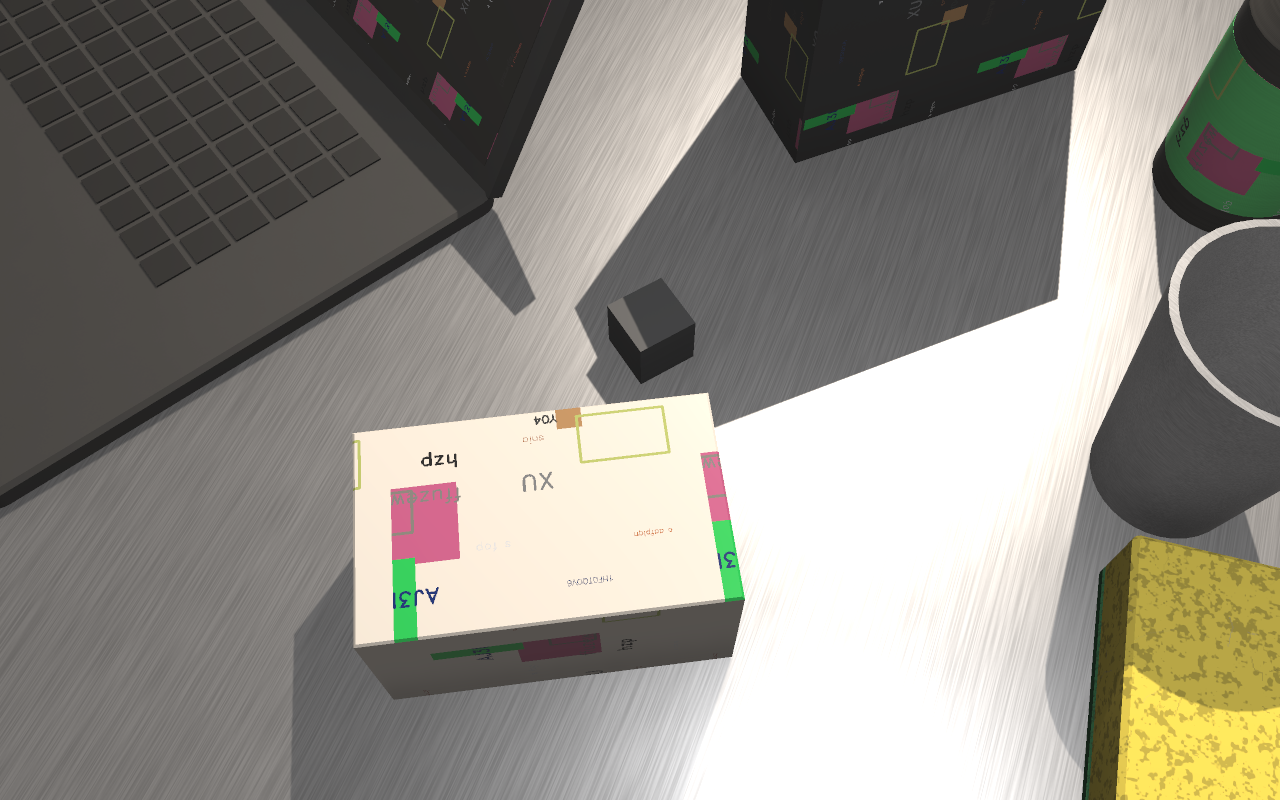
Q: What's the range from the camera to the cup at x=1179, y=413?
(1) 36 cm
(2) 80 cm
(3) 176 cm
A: 1
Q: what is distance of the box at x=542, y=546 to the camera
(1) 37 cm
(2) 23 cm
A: 1
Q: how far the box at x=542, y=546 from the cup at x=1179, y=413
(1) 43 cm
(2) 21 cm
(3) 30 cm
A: 2
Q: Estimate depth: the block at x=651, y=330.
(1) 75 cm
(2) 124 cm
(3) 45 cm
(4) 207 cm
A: 3
